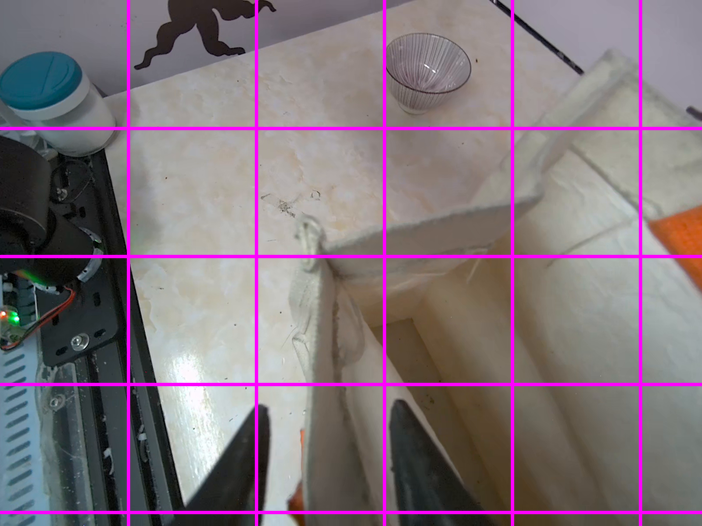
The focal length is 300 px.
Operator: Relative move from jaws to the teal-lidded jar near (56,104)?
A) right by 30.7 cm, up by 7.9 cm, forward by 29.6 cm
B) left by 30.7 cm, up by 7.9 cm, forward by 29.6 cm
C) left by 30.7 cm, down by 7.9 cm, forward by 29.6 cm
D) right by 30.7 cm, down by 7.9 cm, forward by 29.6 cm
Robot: B
